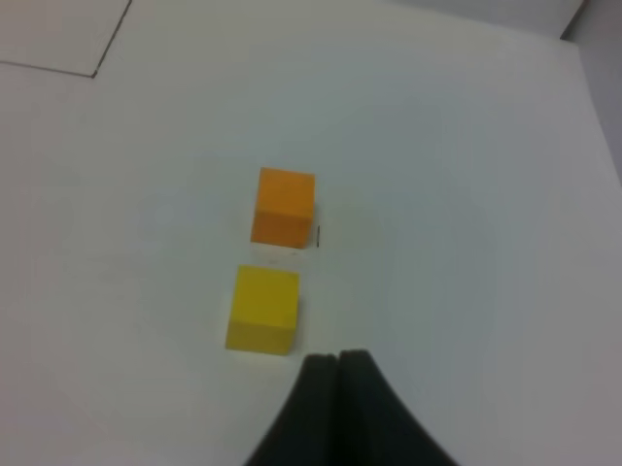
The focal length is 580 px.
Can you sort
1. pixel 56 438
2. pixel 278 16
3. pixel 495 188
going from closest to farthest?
pixel 56 438 → pixel 495 188 → pixel 278 16

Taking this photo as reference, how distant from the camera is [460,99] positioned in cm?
57.8

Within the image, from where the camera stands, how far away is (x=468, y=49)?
63.5 cm

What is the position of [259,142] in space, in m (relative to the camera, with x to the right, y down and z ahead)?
(-0.041, -0.080, 0.494)

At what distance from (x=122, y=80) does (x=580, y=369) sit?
42.8cm

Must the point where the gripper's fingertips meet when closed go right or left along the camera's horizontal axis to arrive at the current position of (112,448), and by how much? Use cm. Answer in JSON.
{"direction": "left", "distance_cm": 11.3}

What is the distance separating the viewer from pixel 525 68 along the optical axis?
24.86 inches

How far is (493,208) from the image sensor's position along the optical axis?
1.611ft

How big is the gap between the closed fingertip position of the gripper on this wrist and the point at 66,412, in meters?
0.26

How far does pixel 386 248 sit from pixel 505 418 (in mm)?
145

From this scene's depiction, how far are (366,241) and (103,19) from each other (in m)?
0.33

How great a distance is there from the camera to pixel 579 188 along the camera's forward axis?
0.52 meters

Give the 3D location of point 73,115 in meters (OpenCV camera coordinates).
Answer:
(-0.190, -0.098, 0.477)

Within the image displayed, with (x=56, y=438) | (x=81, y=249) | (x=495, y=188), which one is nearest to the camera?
(x=56, y=438)

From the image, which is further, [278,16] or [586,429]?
[278,16]

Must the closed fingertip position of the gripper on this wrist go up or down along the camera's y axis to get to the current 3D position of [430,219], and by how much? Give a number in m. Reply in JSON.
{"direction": "up", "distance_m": 0.044}

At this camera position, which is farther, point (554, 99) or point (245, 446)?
point (554, 99)

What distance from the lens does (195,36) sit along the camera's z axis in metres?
0.57

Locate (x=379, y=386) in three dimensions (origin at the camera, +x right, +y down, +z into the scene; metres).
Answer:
(0.012, 0.026, 0.100)

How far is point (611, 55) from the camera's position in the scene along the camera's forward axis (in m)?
0.59

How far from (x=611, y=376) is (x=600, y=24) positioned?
1.296 ft

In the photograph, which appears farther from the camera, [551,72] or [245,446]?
[551,72]

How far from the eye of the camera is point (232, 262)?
41.5cm

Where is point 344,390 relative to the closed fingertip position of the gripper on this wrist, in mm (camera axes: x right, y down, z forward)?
(1, -4, -20)

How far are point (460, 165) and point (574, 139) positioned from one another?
5.28 inches

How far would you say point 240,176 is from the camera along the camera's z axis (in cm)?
46.7

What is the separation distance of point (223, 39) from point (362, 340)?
33.9 cm
